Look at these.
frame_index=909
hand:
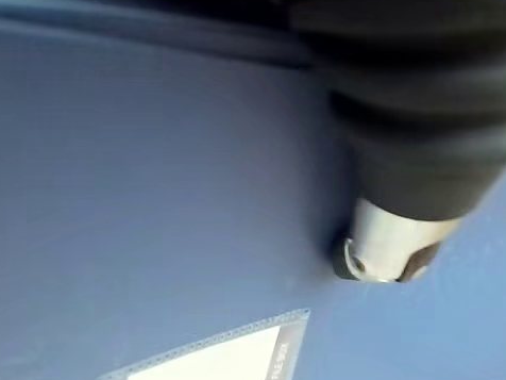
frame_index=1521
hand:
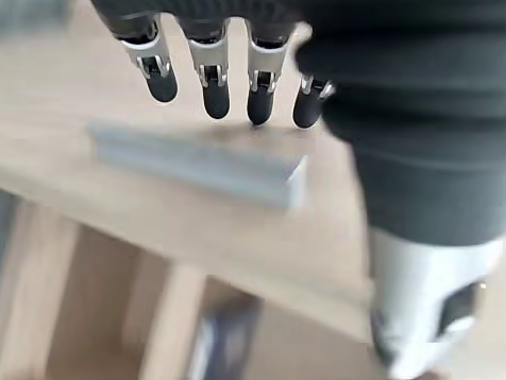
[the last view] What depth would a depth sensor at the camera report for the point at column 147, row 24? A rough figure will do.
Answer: Roughly 0.12 m.
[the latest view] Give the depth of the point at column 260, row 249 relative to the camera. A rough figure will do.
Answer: Roughly 0.12 m.
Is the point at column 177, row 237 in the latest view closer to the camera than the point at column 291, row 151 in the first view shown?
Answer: No.
